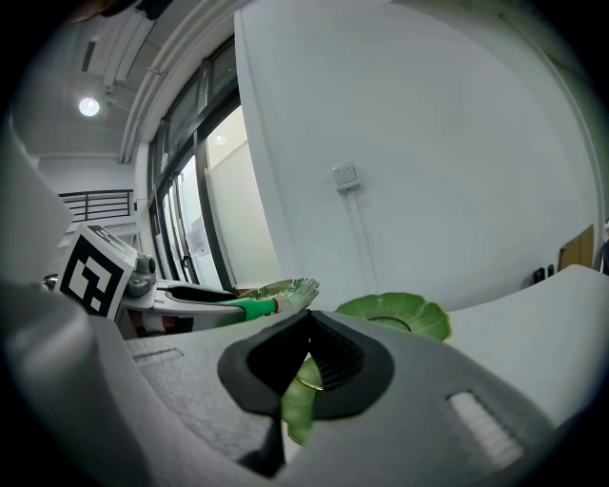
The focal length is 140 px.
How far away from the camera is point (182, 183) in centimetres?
149.8

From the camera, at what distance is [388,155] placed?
41.0 cm

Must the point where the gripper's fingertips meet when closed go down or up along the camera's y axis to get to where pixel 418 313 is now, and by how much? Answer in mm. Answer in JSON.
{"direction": "down", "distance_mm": 66}

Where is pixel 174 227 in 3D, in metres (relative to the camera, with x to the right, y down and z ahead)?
(-1.898, -0.170, 1.635)

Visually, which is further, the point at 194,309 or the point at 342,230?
the point at 342,230

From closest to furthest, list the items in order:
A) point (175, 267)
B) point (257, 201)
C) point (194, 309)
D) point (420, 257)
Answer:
point (194, 309) < point (420, 257) < point (257, 201) < point (175, 267)

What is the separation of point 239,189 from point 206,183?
537mm

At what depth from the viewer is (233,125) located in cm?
106.3

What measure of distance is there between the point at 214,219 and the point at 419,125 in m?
1.61

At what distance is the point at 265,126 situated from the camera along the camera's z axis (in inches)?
22.31

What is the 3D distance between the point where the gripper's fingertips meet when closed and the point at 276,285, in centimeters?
17.8

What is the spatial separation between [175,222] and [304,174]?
7.004 feet

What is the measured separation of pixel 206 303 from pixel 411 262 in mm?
557

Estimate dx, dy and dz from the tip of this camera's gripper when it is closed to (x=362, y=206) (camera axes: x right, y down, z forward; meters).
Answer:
(0.199, -0.167, 0.370)

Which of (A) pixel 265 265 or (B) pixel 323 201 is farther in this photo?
(A) pixel 265 265

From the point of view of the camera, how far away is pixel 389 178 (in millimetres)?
423

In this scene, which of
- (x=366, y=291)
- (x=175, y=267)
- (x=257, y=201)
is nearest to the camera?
(x=366, y=291)

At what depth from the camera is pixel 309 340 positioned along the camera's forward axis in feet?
0.31

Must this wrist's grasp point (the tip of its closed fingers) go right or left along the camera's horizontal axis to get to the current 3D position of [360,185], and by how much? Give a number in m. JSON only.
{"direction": "right", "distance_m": 0.193}

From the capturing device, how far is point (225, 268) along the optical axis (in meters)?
1.27

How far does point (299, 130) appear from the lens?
51.3 cm

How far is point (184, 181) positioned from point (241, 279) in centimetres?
152.5

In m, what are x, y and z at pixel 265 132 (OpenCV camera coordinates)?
(-0.195, -0.501, 0.569)

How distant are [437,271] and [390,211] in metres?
0.27

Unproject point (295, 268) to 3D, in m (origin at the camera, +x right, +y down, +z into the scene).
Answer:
(-0.047, 0.121, 0.588)

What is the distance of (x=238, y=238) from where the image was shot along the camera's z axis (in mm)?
1173

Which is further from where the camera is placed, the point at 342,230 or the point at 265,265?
the point at 265,265
